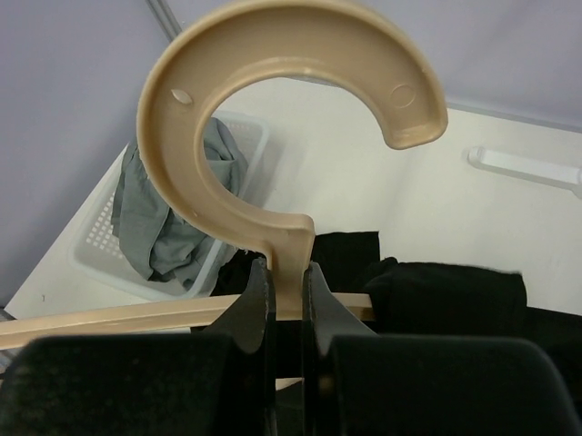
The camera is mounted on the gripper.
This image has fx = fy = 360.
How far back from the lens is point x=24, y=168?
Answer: about 0.68 m
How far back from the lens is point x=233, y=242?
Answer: about 0.12 m
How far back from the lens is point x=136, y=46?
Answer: about 0.81 m
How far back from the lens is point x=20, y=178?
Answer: about 0.69 m
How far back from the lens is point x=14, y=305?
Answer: about 0.69 m
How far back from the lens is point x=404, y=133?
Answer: about 0.10 m
